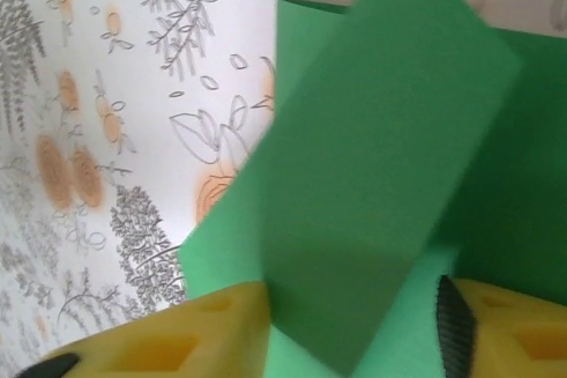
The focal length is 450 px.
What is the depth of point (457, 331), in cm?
8.0
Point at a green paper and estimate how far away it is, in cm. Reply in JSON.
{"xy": [333, 208], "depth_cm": 8.4}
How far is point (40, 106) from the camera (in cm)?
22.2
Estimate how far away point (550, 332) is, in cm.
7.0
